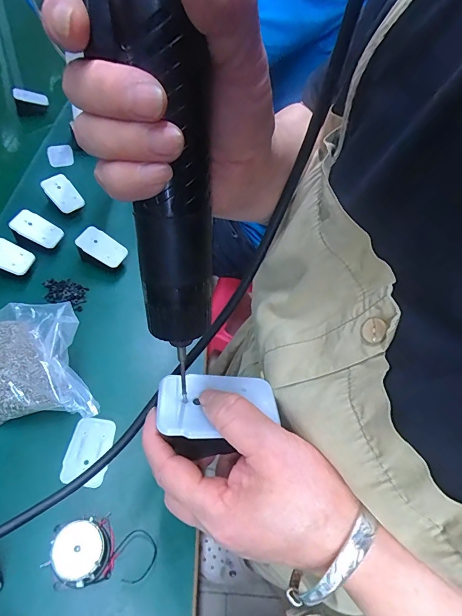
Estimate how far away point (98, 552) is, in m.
0.321
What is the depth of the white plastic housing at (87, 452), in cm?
40.3
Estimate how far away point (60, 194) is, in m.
0.620
